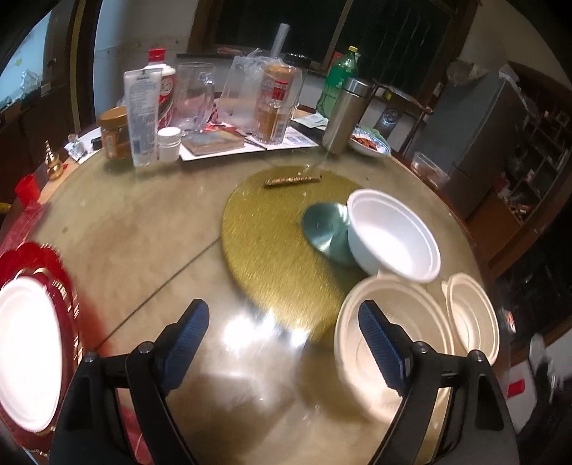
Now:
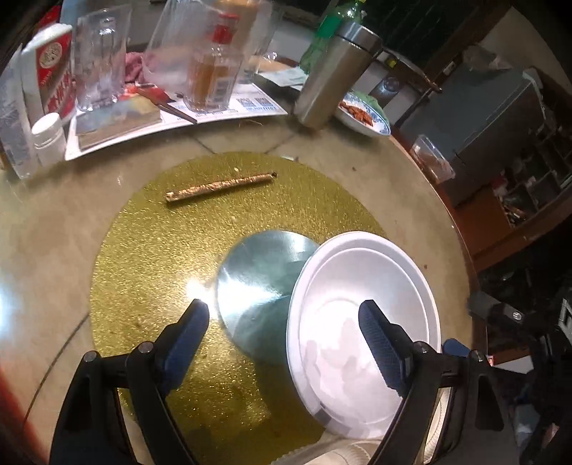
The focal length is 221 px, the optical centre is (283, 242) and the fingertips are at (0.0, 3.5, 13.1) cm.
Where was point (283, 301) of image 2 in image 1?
[342, 233]
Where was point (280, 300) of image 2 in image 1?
[340, 233]
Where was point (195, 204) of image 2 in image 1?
[280, 189]
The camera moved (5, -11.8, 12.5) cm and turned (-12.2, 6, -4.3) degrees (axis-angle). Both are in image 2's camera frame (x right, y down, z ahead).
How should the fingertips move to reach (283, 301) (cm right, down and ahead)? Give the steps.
Match in image 1: (342, 233)
Lens distortion: small
Without the rotation = (342, 233) rotated by (12.2, -6, 4.3) degrees = (321, 189)
Disparity in y = 189 - 301 = -112 px
Pixels from centre = 189 - 242 = -53 px
Depth = (focal length * move down - pixels from centre * move ahead) / disparity = (221 * (-11.8) - (-53) * 12.5) / (-112) = (-2607.8 - (-662.5)) / (-112) = -1945.3 / (-112) = 17.4 cm
Right of the camera: about 0.0 cm
Down from the camera: about 4.8 cm
From the fingertips = (right, down, depth) - fingertips = (0.0, 4.8, 17.4) - (0.0, 3.5, 13.1) = (0.0, 1.3, 4.3) cm
Between the fingers? no
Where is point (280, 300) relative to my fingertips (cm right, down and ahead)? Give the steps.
Match in image 1: (340, 233)
Lens distortion: small
Without the rotation = (340, 233) rotated by (12.2, -6, 4.3) degrees = (319, 189)
Disparity in y = 189 - 300 = -111 px
Pixels from centre = 189 - 242 = -53 px
Depth = (focal length * move down - pixels from centre * move ahead) / disparity = (221 * (-11.8) - (-53) * 12.5) / (-111) = (-2607.8 - (-662.5)) / (-111) = -1945.3 / (-111) = 17.5 cm
Right of the camera: about -0.2 cm
Down from the camera: about 4.8 cm
From the fingertips = (right, down, depth) - fingertips = (-0.2, 4.8, 17.5) - (0.0, 3.5, 13.1) = (-0.2, 1.3, 4.4) cm
Between the fingers? no
